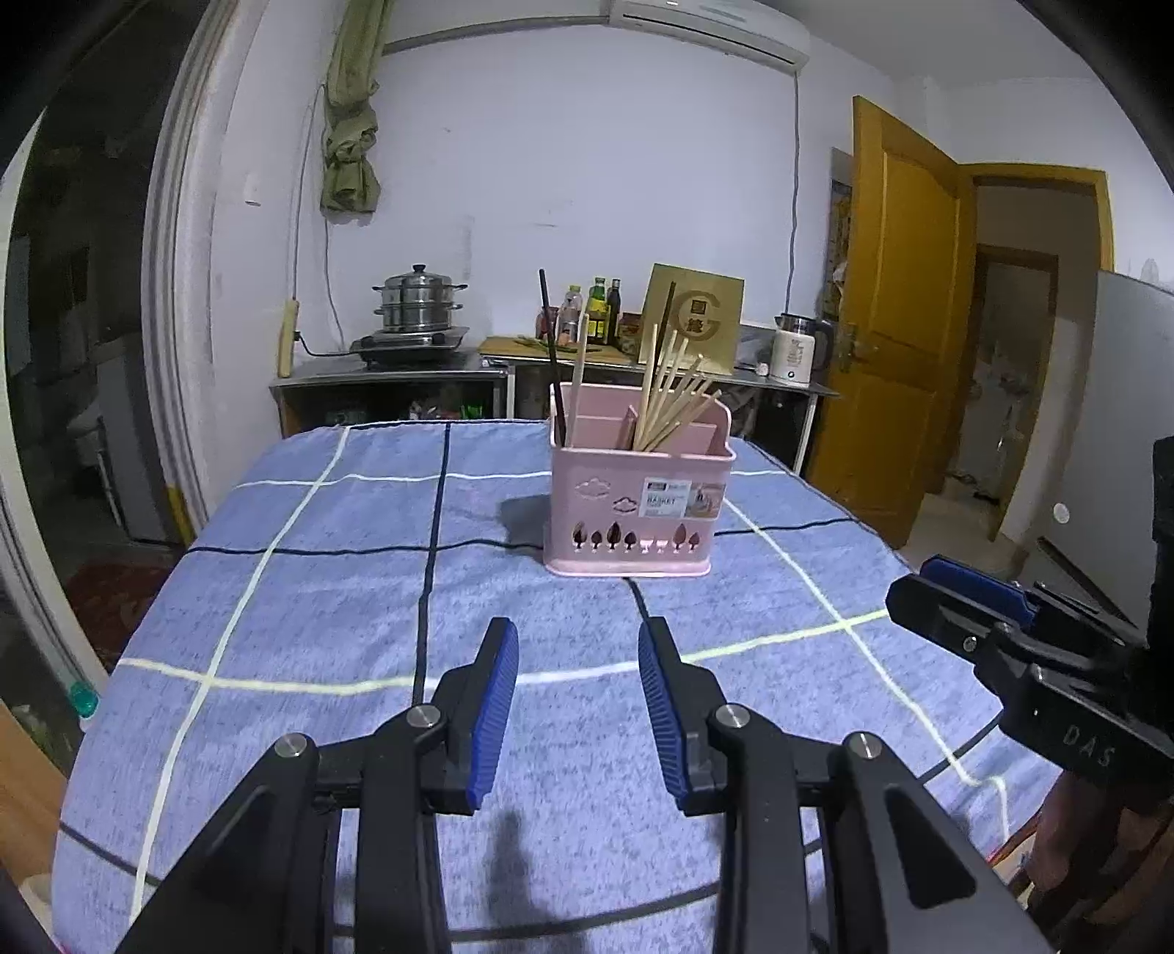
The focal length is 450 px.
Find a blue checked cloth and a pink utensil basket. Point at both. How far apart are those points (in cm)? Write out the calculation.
Blue checked cloth: pixel (360, 548), depth ≈ 36.9 cm
Pink utensil basket: pixel (625, 511), depth ≈ 35.4 cm
Gap in the image plane ≈ 23.4 cm
Depth gap = 36.9 - 35.4 = 1.5 cm
Total distance = √(gap in the image plane² + depth gap²) = √(23.4² + 1.5²) = 23.4 cm
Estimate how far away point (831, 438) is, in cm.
149.7
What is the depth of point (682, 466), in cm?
33.7
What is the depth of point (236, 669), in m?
0.228
